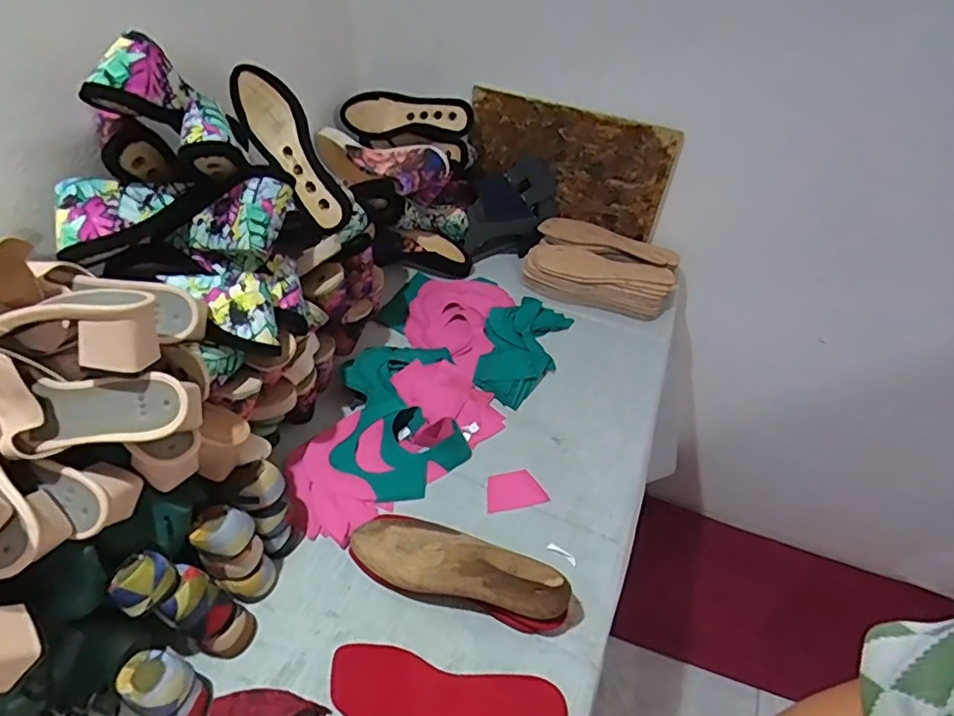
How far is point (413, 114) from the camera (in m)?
1.019
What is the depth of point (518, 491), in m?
0.766
